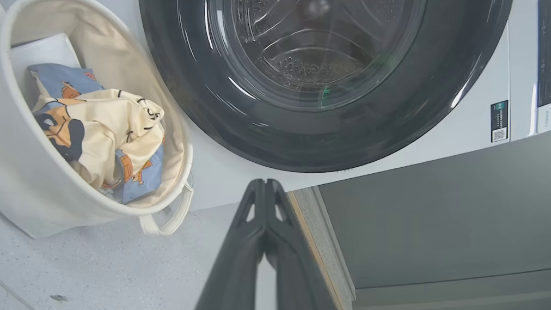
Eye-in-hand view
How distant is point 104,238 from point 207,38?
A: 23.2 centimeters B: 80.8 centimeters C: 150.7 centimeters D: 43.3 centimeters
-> D
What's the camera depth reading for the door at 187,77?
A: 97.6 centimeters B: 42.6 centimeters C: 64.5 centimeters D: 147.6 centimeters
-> B
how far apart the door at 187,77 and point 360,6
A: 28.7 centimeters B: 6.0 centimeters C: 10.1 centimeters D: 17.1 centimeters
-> A
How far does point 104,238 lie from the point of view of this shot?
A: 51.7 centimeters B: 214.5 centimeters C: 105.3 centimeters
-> A
